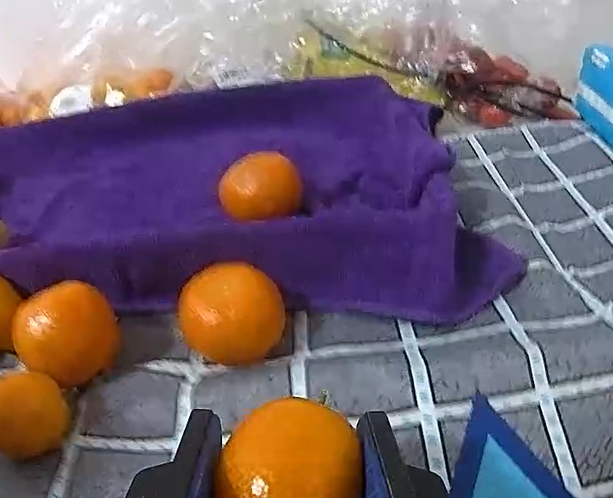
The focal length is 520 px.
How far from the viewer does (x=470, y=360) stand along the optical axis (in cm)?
18.1

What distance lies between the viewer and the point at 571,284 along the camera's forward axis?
0.215 meters

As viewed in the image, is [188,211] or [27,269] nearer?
[27,269]

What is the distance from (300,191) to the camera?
267 millimetres

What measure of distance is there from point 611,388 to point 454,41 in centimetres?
30.6

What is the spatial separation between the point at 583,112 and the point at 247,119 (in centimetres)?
25.2

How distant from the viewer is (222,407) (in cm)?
17.7

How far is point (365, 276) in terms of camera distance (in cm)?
21.1

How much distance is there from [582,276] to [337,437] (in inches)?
6.83

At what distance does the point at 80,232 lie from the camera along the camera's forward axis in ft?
0.943

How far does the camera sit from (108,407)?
7.14 inches

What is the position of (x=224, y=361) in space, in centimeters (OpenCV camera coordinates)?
(-3.1, 4.2, 19.2)

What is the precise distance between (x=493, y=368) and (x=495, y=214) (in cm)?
11.4

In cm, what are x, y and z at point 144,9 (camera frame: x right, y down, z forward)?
(-14.7, -22.5, 43.3)

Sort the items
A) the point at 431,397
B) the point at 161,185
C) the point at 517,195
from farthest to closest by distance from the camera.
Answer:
the point at 161,185 → the point at 517,195 → the point at 431,397

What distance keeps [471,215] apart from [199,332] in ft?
0.517

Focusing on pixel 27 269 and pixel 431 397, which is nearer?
pixel 431 397

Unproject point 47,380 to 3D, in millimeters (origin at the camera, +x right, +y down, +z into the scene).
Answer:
(-94, 47, 169)

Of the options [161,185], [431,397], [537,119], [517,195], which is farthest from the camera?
[537,119]

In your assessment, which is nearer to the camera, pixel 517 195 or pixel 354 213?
pixel 354 213

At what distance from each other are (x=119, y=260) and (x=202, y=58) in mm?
266

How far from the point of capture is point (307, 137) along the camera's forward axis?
364 millimetres

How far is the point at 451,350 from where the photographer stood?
0.187 metres
